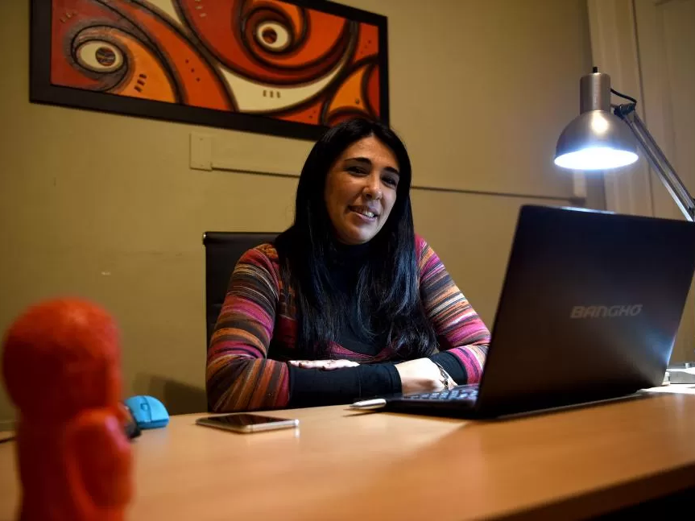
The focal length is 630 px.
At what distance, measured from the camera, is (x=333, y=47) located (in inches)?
90.9

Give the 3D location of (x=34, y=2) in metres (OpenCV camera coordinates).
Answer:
(-0.90, -0.74, 1.81)

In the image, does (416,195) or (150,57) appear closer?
(150,57)

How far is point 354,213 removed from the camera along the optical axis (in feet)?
4.88

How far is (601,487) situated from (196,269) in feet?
5.73

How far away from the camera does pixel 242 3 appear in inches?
84.0

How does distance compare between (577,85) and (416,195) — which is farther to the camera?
(577,85)

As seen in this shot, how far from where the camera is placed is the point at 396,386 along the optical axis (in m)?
1.08

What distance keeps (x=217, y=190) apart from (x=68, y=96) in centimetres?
52

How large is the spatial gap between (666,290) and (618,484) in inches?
19.7

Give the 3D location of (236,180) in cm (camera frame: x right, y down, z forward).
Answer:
(-37, -27, 211)

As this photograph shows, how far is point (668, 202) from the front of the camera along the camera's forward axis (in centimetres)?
279

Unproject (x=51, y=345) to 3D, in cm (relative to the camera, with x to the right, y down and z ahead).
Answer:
(-13, 4, 27)

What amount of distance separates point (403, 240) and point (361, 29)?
3.80 ft

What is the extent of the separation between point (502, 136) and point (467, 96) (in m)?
0.24

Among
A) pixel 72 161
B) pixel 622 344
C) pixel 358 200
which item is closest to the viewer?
pixel 622 344

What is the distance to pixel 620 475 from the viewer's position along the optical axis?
1.43 ft

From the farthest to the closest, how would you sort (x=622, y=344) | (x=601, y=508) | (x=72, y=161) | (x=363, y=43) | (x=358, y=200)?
(x=363, y=43)
(x=72, y=161)
(x=358, y=200)
(x=622, y=344)
(x=601, y=508)

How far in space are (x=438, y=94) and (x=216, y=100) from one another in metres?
0.99

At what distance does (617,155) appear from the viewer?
5.97ft

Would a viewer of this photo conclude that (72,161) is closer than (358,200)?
No

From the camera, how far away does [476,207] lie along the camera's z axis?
2666mm

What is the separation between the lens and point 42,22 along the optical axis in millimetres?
1812
